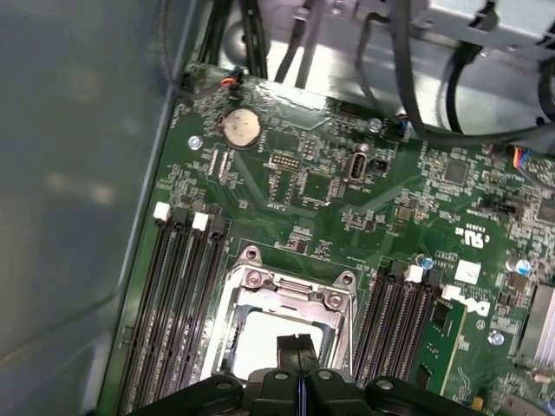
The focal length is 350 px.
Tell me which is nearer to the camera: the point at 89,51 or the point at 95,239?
the point at 89,51

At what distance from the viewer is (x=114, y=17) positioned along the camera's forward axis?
0.119 m

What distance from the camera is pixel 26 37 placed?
86 millimetres

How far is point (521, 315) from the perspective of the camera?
197 mm

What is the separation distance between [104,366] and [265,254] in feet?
0.368

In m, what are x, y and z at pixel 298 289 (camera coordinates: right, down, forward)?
(0.013, 0.043, 0.189)

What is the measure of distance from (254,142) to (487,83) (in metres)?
0.146

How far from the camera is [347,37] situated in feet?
0.672

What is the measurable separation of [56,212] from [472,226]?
203 mm

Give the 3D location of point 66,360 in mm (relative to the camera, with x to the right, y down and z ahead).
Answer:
(-93, 66, 151)

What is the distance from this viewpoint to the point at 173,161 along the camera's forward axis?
19.2cm

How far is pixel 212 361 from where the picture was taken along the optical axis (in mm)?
193

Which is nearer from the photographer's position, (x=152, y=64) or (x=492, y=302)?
(x=152, y=64)

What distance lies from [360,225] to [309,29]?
0.121 metres

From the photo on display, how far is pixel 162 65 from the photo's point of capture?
157 mm

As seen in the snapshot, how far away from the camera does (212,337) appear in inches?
7.60

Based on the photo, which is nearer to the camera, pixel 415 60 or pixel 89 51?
pixel 89 51

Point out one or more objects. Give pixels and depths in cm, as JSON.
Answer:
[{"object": "cpu cover", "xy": [291, 294], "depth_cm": 18.8}]
